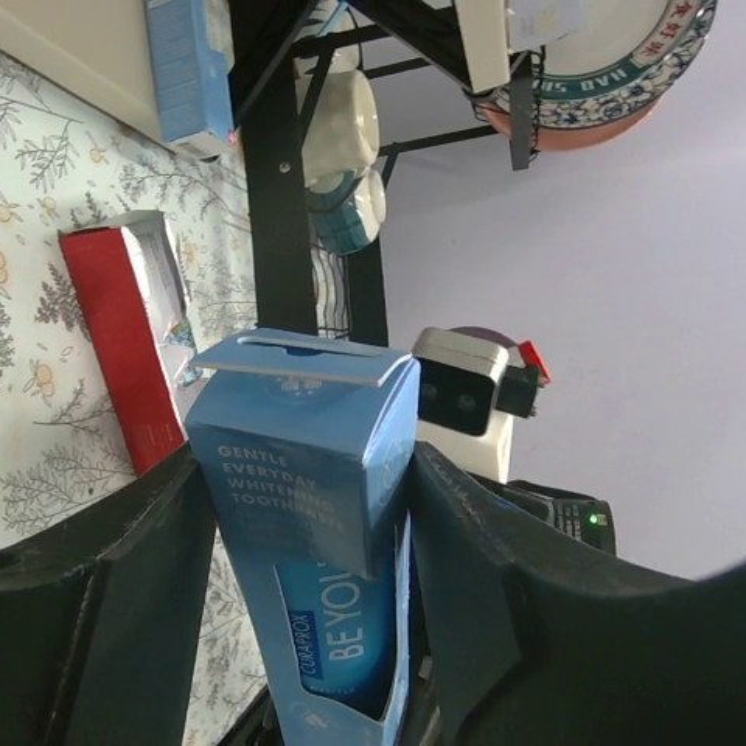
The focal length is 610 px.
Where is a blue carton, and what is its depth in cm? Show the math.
Position in the image: (185, 31)
Opposite edges: (154, 81), (225, 76)
Size in pixels = √((225 - 154)² + (81 - 76)²) = 71 px
Actual size ≈ 4.4 cm
Distance from the camera = focal length · actual size / size in pixels = 610 · 4.4 / 71 = 37.8 cm
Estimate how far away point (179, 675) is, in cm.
10.3
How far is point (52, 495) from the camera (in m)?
0.305
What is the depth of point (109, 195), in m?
0.366
